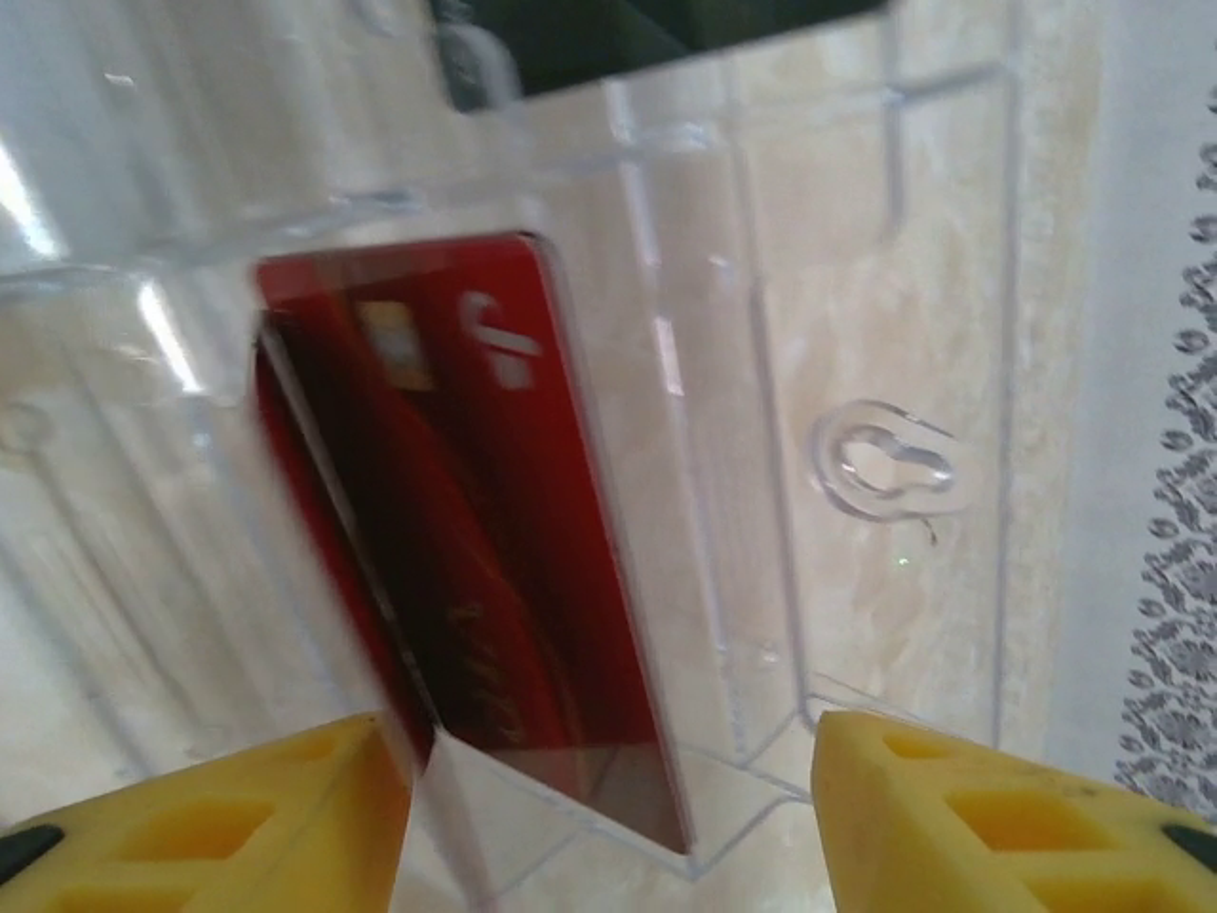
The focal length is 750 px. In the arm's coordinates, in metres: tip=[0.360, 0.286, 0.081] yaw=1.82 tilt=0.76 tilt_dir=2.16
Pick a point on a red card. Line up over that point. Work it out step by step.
Red card: at (476, 552)
Going straight down, the gripper lands at: (576, 723)
Gap right in the picture ~ -0.009 m
Gap up in the picture ~ 0.023 m
Picture right, in the arm's axes = (cos(yaw), sin(yaw)) = (cos(1.82), sin(1.82)) = (-0.247, 0.969)
Picture up, in the arm's axes = (-sin(yaw), cos(yaw)) = (-0.969, -0.247)
Move = gap right * picture right + gap up * picture up = -0.009 * (-0.247, 0.969) + 0.023 * (-0.969, -0.247) = (-0.020, -0.014) m
New position = tip + move = (0.360, 0.286) + (-0.020, -0.014) = (0.340, 0.272) m
Length of the move = sqrt((-0.020)**2 + (-0.014)**2) = 0.024 m
Already lined up (within 0.02 m)? 0.024 >= 0.02, so no
